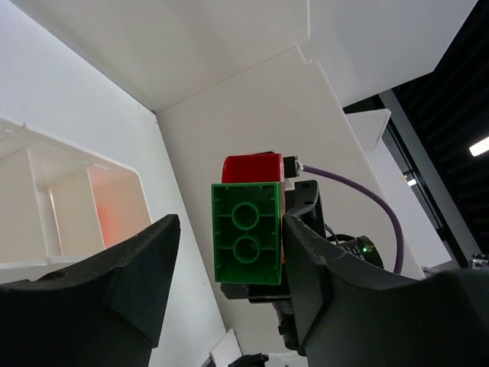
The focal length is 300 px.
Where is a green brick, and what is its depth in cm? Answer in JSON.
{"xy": [247, 209], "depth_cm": 14.4}
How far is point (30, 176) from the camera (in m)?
0.303
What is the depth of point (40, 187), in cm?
38.9
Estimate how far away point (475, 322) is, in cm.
3.2
